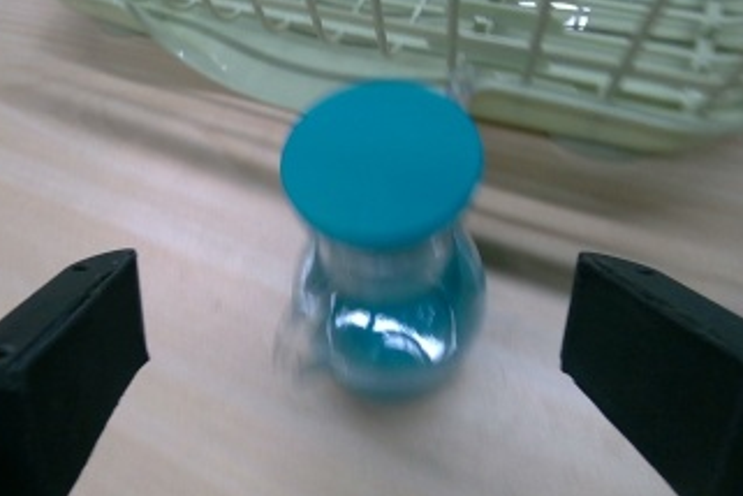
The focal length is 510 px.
For this image, determine the depth of the basket. [mm]
Looks like 166 mm.
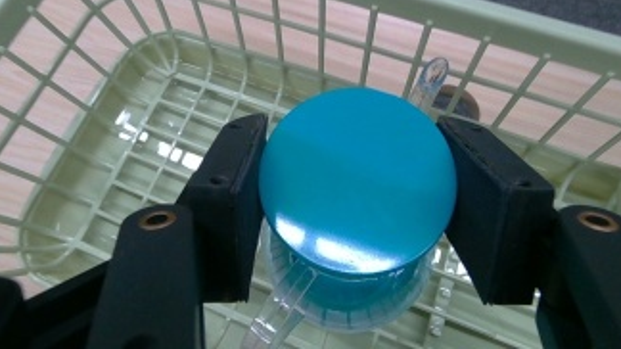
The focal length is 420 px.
For this image, determine the depth of the blue lid. [mm]
Looks like 81 mm.
